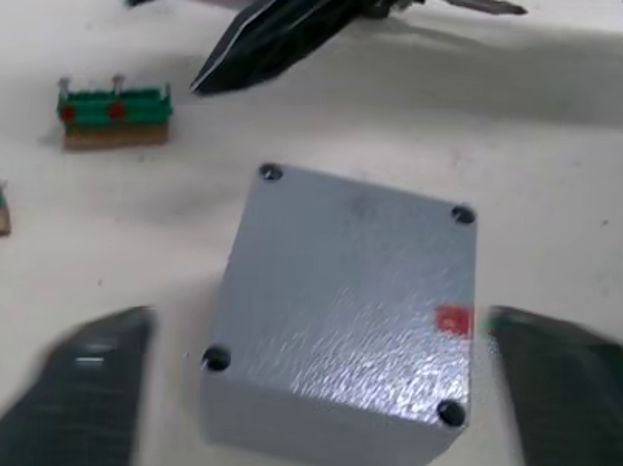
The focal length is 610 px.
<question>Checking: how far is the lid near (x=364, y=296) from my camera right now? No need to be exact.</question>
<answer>approximately 0.17 m</answer>
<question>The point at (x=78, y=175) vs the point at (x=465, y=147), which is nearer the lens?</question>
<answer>the point at (x=78, y=175)</answer>
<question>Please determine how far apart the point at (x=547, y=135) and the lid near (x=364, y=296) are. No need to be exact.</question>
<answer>approximately 0.18 m</answer>
